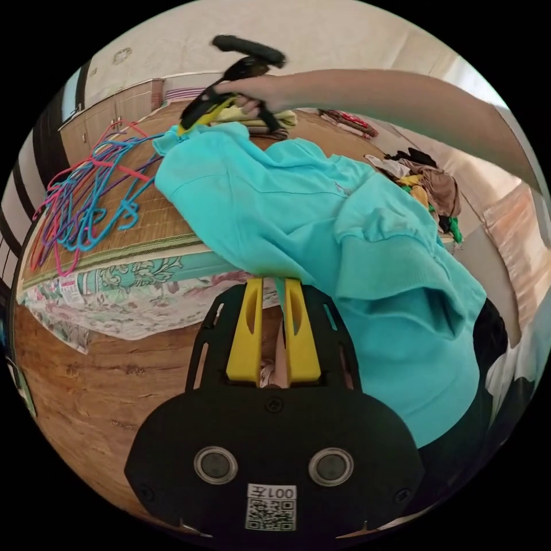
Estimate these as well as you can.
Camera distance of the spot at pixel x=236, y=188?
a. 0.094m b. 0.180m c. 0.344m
b. 0.180m
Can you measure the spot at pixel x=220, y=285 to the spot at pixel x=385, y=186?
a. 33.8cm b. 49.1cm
b. 49.1cm
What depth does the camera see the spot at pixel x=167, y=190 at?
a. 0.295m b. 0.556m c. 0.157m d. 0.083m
c. 0.157m
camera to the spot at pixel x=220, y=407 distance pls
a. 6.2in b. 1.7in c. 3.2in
b. 1.7in
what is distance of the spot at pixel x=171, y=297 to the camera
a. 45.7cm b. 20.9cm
b. 20.9cm
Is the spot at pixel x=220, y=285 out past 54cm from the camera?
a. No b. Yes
a. No
